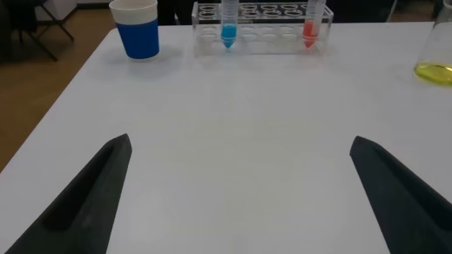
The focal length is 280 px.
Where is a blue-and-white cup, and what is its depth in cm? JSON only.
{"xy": [133, 12], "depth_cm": 43.1}
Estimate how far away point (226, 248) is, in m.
0.24
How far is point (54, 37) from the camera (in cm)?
246.6
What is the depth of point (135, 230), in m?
0.26
